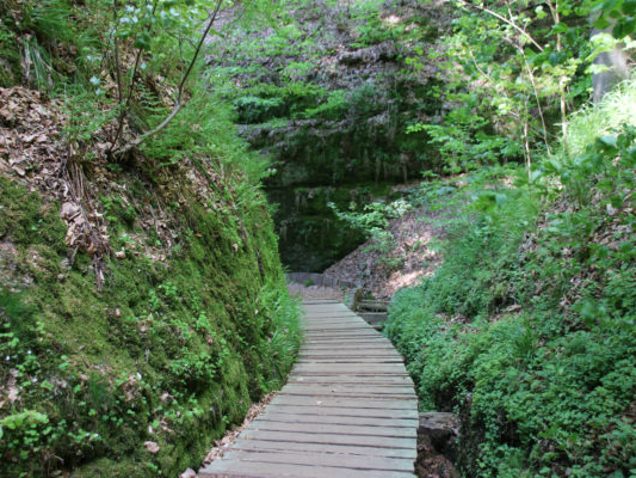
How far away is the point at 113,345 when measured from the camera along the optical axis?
108 inches

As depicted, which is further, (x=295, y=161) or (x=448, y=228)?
(x=295, y=161)

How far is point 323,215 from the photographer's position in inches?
531

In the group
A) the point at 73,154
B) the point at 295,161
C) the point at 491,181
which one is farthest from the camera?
the point at 295,161

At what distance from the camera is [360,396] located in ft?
14.2

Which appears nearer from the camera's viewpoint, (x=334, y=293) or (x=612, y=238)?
(x=612, y=238)

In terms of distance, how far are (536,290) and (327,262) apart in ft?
30.1

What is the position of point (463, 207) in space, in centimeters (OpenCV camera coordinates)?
(265, -57, 718)

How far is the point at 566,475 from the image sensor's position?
8.19 ft

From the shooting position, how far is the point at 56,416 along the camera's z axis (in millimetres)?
2175

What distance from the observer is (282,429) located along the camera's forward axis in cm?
361

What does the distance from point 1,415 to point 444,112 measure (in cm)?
1305

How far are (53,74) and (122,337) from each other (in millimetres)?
2401

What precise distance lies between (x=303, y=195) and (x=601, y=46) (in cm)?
1063

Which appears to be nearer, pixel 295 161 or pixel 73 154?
pixel 73 154

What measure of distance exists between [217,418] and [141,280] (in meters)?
1.30

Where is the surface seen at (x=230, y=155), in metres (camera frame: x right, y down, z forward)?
(-1.16, -1.10, 5.38)

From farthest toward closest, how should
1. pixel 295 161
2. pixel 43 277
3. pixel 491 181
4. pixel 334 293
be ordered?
1. pixel 295 161
2. pixel 334 293
3. pixel 491 181
4. pixel 43 277

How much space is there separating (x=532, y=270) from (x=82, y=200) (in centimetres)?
464

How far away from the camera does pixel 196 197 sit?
4.57m

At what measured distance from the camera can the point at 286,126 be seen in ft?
46.0

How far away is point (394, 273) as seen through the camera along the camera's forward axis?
10.7 meters

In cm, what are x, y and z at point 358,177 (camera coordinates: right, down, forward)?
(138, -207, 1344)
